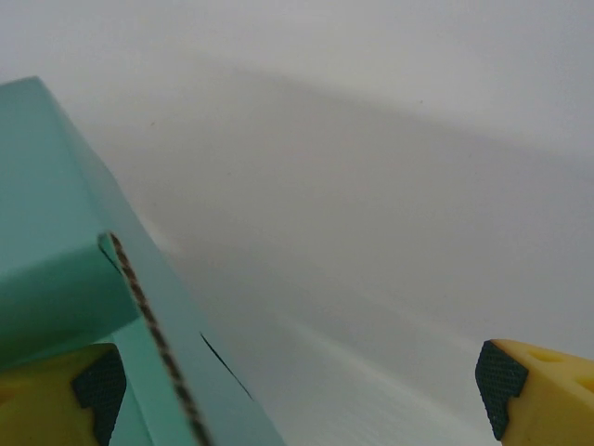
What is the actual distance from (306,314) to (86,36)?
362mm

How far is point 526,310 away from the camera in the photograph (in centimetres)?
19.6

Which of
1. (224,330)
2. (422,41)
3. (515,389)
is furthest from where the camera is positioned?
(422,41)

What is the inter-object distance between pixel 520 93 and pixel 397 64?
85mm

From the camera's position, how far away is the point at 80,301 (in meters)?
0.097

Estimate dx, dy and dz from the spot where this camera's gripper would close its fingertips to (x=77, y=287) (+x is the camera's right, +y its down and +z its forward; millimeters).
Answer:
(-60, -18, 2)

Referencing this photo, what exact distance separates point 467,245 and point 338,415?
0.123m

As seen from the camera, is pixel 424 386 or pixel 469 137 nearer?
pixel 424 386

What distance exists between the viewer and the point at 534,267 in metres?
0.202

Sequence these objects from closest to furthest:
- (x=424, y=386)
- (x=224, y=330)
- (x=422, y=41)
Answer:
(x=424, y=386)
(x=224, y=330)
(x=422, y=41)

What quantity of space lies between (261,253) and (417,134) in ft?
0.436

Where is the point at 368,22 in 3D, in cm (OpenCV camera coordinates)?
(5.6, -15.9, 28.7)

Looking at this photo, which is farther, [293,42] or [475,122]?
[293,42]

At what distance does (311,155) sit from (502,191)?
4.95 inches

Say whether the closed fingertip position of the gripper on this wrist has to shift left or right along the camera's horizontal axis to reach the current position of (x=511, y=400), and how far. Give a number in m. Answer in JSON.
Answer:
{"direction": "right", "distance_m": 0.047}

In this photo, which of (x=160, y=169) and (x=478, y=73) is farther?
(x=160, y=169)

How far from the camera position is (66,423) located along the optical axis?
7.3 centimetres

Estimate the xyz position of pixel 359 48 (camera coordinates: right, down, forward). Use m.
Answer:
(0.047, -0.135, 0.281)

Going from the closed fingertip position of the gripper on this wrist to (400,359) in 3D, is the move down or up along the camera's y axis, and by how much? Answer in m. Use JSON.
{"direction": "down", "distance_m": 0.041}

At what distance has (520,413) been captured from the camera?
7.8 centimetres

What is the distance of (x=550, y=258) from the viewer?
0.202 m

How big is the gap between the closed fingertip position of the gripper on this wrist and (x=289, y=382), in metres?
0.134

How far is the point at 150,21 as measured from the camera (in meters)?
0.351

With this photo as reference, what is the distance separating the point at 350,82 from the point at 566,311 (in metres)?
0.202

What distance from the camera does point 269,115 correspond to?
0.280 metres

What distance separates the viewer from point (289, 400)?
0.210 metres

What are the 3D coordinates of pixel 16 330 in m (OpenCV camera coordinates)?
(-0.071, 0.027, 0.091)
